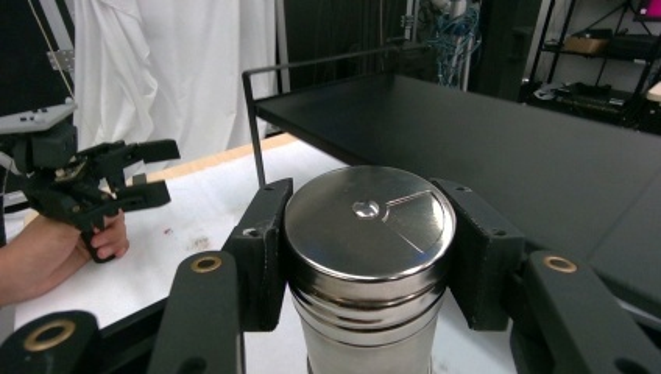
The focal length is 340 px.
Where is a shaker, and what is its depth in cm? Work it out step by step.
Location: (367, 257)
Edges: (289, 269), (448, 269)
Apparent size = 448 - 289 = 159 px
Real size ≈ 3.6 cm
Distance from the camera = focal length × real size / apparent size = 340 × 3.6 / 159 = 7.7 cm
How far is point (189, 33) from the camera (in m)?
1.559
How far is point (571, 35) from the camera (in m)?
2.463
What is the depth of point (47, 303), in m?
0.319
